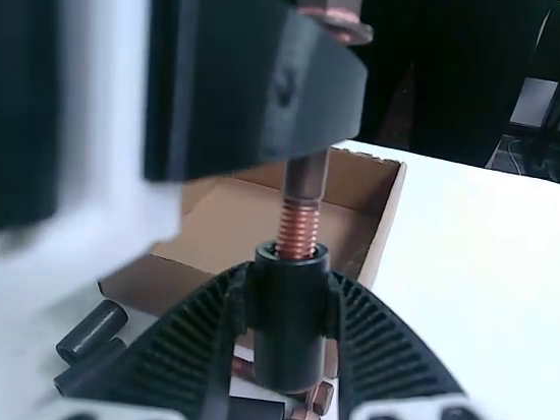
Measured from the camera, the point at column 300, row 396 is 228 mm away.
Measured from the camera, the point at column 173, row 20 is 49 mm away.
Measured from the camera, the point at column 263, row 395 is 234 mm away.
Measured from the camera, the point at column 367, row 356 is 92 mm away.
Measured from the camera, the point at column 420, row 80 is 853 mm away.
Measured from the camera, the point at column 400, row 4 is 766 mm away.
